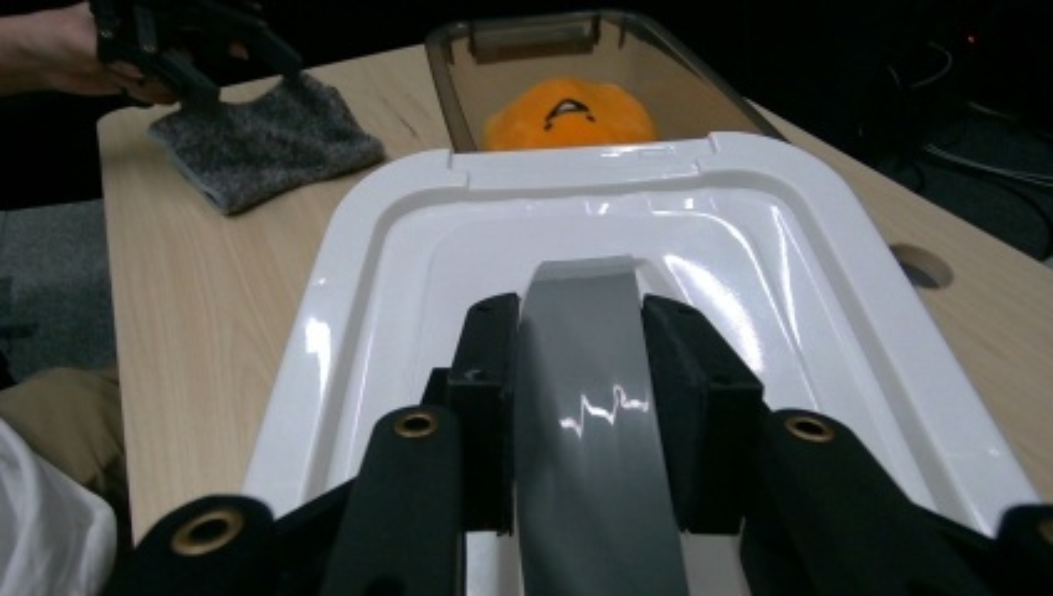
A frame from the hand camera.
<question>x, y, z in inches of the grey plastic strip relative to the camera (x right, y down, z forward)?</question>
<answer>(0.4, 1.1, 2.8)</answer>
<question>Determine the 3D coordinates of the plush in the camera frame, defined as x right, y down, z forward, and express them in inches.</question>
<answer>(1.1, -4.4, 12.8)</answer>
